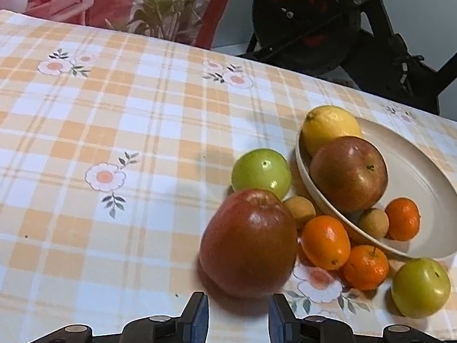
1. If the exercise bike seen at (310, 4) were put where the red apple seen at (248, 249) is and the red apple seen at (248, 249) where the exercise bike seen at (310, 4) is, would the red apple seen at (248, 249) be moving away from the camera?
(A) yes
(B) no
(A)
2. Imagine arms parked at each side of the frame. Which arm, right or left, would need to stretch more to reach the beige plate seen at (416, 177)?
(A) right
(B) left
(B)
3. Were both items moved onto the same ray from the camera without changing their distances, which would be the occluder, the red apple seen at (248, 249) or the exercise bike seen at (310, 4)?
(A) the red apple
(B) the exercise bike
(A)
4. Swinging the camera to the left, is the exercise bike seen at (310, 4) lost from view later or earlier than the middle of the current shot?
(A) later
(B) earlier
(B)
